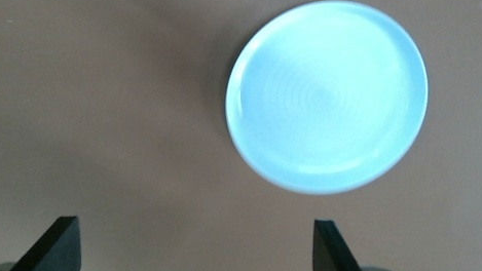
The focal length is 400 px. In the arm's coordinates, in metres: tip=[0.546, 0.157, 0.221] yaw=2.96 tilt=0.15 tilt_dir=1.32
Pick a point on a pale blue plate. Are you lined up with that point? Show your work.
Pale blue plate: at (328, 87)
Going straight down, the gripper lands at: (214, 85)
Gap right in the image ≈ 0.107 m
Gap up in the image ≈ -0.002 m
Image right, in the arm's axes = (cos(yaw), sin(yaw)) = (cos(2.96), sin(2.96)) = (-0.984, 0.181)
Image up, in the arm's axes = (-sin(yaw), cos(yaw)) = (-0.181, -0.984)
Move = gap right * image right + gap up * image up = 0.107 * (-0.984, 0.181) + (-0.002) * (-0.181, -0.984) = (-0.105, 0.021) m
New position = tip + move = (0.546, 0.157) + (-0.105, 0.021) = (0.441, 0.178) m
Distance to move = sqrt((-0.105)^2 + 0.021^2) = 0.107 m
Lined up (within 0.02 m)? 0.107 >= 0.02, so no
